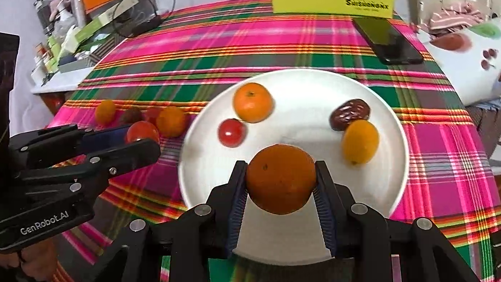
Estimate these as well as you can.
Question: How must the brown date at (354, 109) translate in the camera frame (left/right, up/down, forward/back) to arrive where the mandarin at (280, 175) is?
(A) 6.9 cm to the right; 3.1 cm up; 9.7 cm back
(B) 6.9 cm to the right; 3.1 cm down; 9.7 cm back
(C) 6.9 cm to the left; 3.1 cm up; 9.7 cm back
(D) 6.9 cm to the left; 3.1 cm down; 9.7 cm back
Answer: (D) 6.9 cm to the left; 3.1 cm down; 9.7 cm back

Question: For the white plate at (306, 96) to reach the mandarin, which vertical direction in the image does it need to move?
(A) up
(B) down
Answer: (B) down

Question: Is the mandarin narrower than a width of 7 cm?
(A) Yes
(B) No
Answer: (A) Yes

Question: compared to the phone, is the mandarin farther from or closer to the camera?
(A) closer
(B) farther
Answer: (A) closer

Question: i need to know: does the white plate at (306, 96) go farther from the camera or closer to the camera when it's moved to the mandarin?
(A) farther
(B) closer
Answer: (B) closer

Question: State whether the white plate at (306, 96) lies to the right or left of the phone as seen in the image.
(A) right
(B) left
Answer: (B) left

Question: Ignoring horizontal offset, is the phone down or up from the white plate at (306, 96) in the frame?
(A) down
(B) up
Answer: (B) up

